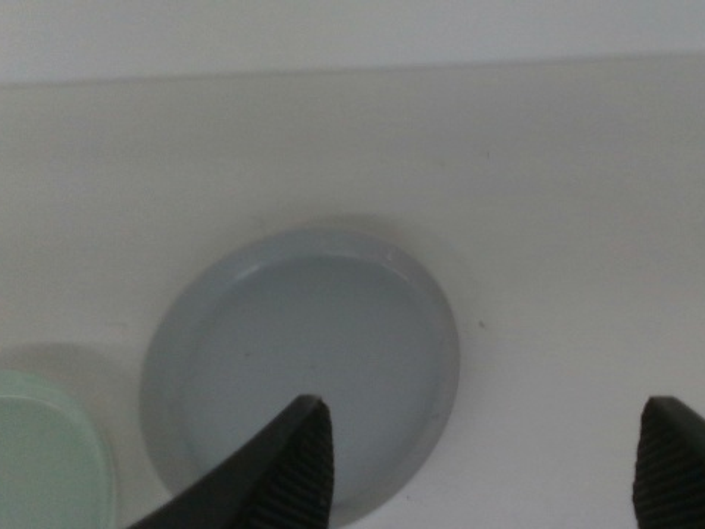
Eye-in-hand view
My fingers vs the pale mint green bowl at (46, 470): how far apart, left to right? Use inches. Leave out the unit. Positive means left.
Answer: 9
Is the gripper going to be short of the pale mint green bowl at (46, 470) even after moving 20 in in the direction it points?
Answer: No
